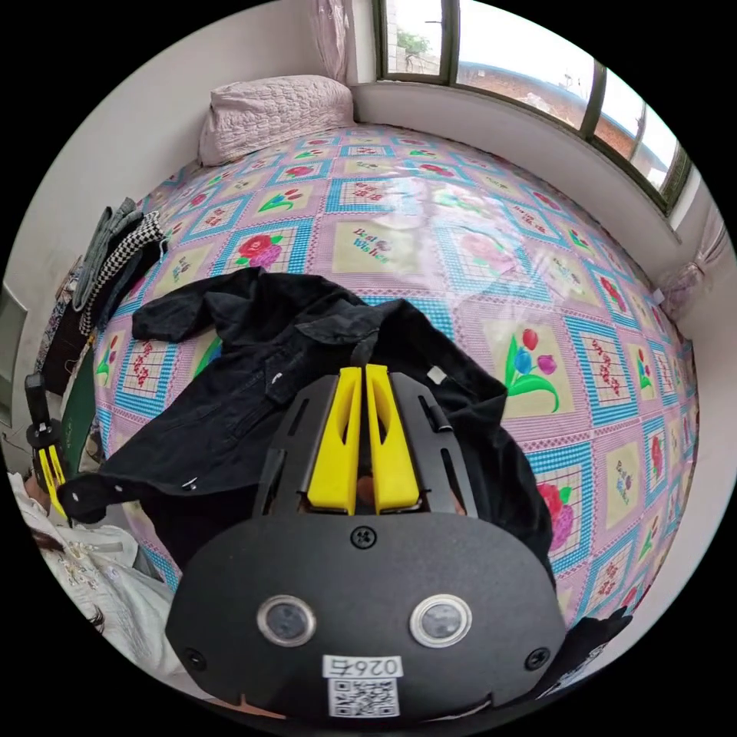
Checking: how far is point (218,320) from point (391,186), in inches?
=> 23.5in
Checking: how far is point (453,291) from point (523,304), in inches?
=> 6.0in
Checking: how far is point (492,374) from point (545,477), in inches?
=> 7.5in
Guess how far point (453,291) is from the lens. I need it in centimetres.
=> 35.3cm
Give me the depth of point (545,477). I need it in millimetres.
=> 244mm
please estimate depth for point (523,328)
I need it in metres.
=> 0.328m
